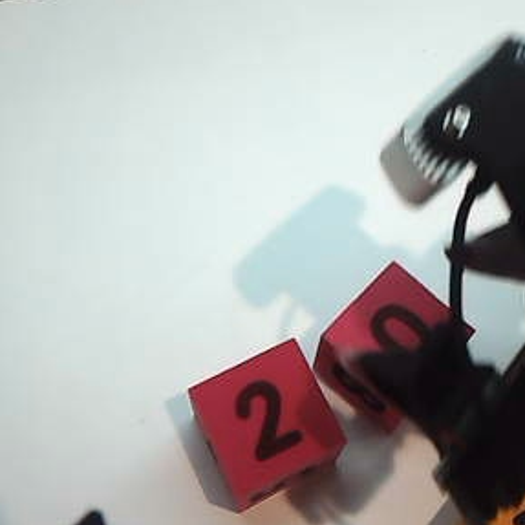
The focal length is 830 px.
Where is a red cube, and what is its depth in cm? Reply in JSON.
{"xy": [269, 425], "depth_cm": 34.5}
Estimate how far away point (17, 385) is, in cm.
38.7
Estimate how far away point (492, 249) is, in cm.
34.4
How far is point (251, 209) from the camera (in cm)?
44.4
